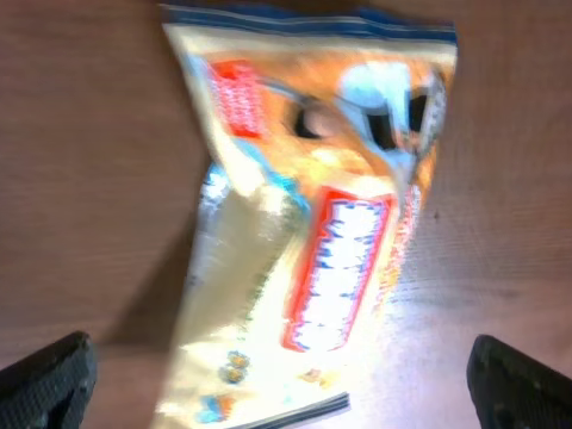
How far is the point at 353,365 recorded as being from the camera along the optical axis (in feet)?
0.861

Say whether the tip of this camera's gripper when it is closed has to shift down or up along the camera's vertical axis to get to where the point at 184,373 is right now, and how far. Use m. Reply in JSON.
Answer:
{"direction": "down", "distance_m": 0.058}

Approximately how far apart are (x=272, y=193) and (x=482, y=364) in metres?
0.116

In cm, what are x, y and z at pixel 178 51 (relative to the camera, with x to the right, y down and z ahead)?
(-4.7, -7.1, 16.6)

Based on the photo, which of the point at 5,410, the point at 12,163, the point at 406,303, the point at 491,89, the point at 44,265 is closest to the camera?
the point at 5,410

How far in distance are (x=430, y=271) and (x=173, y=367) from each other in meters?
0.169

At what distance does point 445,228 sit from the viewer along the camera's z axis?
0.777 feet

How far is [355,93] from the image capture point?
17.1 centimetres

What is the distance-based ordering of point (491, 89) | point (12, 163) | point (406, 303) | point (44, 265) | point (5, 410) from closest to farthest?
point (5, 410)
point (12, 163)
point (44, 265)
point (491, 89)
point (406, 303)

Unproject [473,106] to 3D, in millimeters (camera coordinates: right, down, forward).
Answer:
(102, -58, 210)

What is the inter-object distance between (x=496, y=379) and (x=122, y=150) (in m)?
0.166

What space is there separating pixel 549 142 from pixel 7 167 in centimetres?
28.9

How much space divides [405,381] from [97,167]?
0.817 ft

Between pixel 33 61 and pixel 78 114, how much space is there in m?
0.026

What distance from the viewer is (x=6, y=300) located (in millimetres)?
191

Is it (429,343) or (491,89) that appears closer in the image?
(491,89)

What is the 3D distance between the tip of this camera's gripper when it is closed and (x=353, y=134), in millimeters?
111

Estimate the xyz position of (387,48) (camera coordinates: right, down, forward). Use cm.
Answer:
(4.6, -7.4, 17.2)

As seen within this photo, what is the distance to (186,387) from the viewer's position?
226mm

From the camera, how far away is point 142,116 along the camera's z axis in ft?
0.567

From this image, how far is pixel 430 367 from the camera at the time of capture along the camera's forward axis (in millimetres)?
282

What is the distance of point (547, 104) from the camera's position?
0.220m

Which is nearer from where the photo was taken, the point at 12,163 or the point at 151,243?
the point at 12,163

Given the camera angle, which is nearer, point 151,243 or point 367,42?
point 367,42

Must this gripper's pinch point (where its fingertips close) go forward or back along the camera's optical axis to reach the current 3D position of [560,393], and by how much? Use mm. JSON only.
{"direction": "back", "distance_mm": 28}

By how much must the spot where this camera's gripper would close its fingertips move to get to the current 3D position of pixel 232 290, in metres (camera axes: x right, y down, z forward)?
(-0.026, 0.005, 0.108)

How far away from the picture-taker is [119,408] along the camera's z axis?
0.232 m
